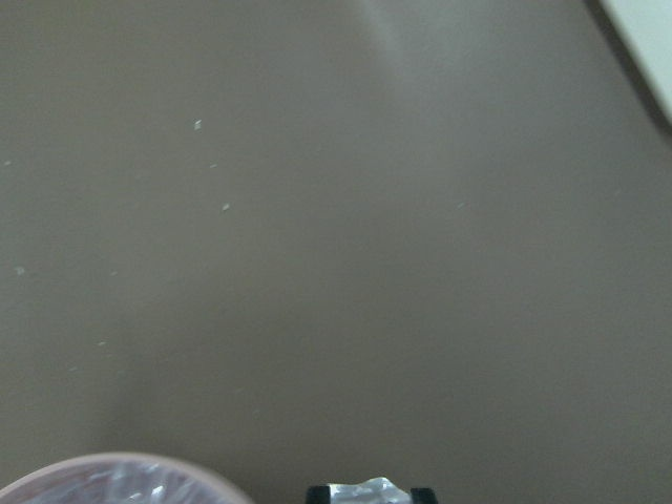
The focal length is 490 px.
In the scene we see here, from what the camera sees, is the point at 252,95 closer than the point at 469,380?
No

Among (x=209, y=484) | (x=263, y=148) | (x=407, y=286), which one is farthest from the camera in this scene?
(x=263, y=148)

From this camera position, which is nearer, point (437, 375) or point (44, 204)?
point (437, 375)

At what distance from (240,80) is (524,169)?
0.763 ft

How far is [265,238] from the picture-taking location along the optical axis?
0.360 meters

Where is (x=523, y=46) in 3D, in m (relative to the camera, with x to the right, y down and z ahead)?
(0.152, -0.170, 0.397)

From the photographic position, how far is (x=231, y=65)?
39.3cm

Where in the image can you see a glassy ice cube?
[368,491]

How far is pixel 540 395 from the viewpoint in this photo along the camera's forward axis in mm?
337

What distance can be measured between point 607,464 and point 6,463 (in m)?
0.402

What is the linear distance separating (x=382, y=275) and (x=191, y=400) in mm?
159

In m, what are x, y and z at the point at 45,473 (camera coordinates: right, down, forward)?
(-0.138, 0.104, 0.230)

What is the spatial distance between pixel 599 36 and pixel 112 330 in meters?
0.443

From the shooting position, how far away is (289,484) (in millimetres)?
322

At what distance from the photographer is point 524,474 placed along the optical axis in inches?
12.81

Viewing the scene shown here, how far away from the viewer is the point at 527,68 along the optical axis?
393mm

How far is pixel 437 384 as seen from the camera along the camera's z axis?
0.338 metres

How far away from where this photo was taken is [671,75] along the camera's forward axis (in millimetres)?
391
